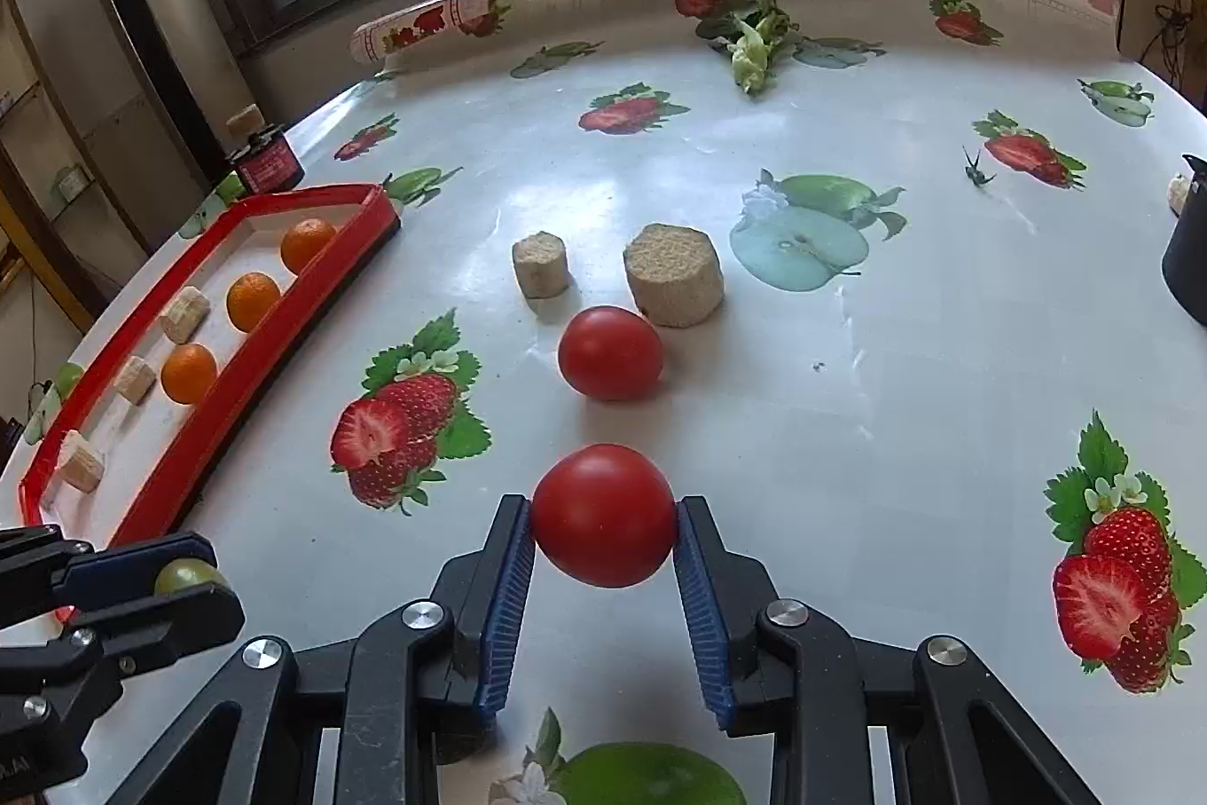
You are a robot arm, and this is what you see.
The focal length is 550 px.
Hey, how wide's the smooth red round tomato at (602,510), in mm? About 31 mm.
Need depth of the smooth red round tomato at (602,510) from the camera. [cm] Roughly 10.9 cm from the viewpoint.
